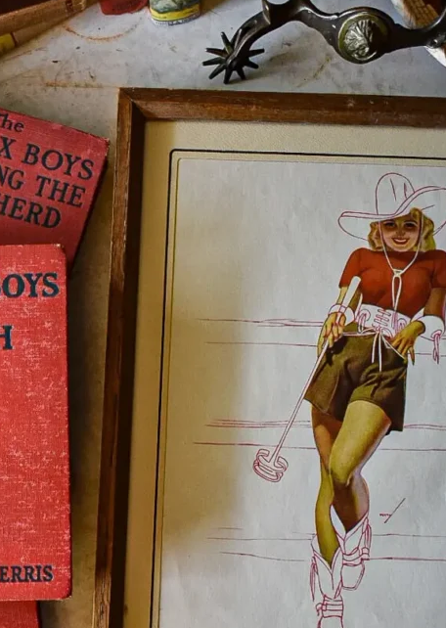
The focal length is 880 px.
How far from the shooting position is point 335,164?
2.40 ft

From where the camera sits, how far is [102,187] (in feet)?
2.46

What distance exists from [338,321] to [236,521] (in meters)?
0.18

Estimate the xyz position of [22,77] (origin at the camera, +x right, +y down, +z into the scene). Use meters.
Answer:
(-0.18, -0.21, 0.78)

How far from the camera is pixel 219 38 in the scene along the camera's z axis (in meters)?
0.78

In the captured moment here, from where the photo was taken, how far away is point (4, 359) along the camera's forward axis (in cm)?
65

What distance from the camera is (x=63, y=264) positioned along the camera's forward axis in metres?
0.65

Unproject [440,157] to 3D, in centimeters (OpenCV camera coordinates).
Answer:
(18, -13, 73)

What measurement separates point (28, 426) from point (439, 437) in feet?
1.06

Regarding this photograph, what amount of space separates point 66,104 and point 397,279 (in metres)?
0.33

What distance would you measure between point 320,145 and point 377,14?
118 mm

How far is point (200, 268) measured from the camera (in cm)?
72

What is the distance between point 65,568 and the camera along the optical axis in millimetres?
631

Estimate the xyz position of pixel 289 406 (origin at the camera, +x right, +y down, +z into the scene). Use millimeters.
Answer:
(53, 74, 711)

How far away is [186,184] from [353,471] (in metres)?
0.27

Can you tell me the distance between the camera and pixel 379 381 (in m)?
0.71

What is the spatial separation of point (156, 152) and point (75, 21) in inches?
6.5

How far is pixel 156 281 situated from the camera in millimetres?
716
